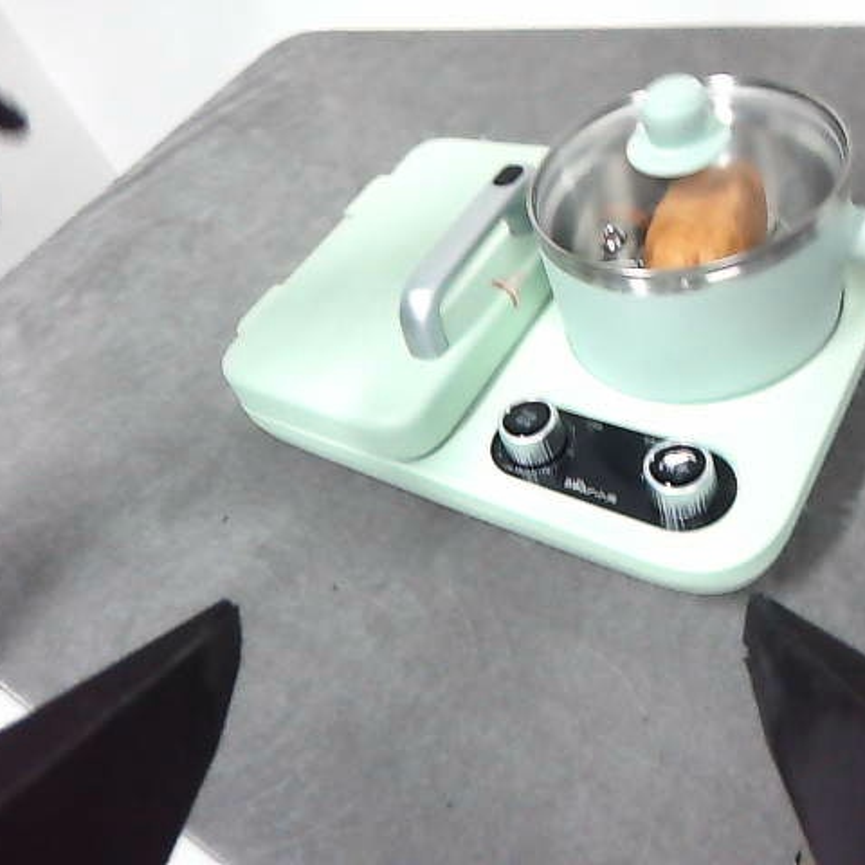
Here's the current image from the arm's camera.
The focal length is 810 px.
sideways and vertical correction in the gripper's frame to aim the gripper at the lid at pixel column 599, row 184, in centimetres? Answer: Right by 6 cm, then up by 4 cm
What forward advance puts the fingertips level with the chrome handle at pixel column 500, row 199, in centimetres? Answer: Approximately 38 cm
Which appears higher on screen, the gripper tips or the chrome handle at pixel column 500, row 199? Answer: The chrome handle at pixel column 500, row 199
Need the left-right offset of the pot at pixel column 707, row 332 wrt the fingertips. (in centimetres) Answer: Right by 10 cm
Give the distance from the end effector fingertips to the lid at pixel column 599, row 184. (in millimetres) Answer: Approximately 361 mm
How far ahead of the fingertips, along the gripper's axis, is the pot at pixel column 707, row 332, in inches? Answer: Approximately 11 in
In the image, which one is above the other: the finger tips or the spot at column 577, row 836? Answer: The finger tips
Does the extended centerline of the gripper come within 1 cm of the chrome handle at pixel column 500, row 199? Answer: No
